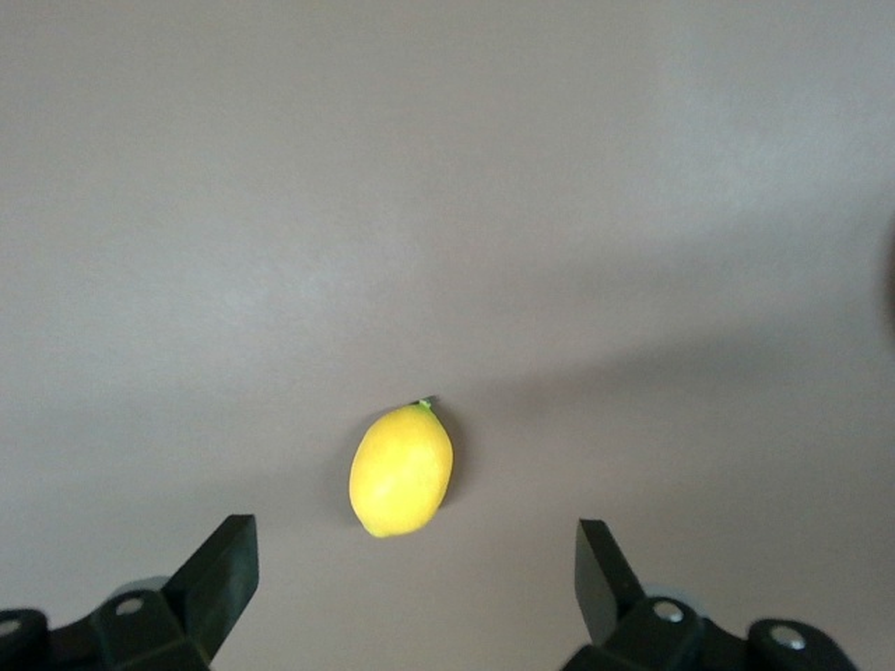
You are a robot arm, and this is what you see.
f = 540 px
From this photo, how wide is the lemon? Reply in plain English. Just about 6.9 cm.
